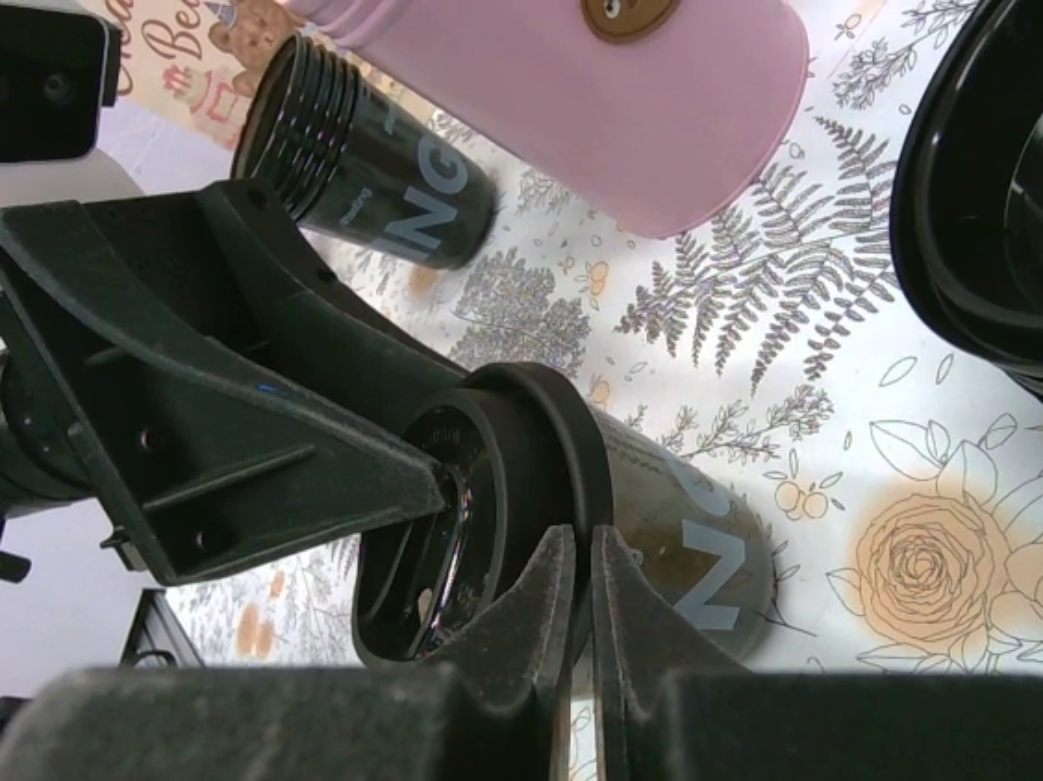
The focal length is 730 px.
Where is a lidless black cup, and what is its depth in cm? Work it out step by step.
Position in the image: (360, 174)
Edge pixels: (319, 230), (405, 114)
Size in pixels = √((405 − 319)² + (230 − 114)²) = 144 px
Physical size ≈ 7.3 cm
Distance from the camera = focal length × physical size / size in pixels = 730 × 7.3 / 144 = 37.0 cm
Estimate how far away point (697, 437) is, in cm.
26.2
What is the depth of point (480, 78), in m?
0.226
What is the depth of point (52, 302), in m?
0.173
